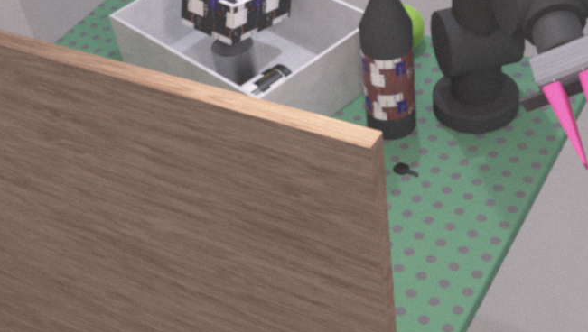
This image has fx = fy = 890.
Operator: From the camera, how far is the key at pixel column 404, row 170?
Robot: approximately 1.31 meters
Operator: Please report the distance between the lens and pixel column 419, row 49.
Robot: approximately 1.53 meters
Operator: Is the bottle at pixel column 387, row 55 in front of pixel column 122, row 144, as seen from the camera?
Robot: no
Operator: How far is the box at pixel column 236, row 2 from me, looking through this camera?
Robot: approximately 1.39 meters
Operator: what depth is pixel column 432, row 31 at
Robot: approximately 1.34 meters
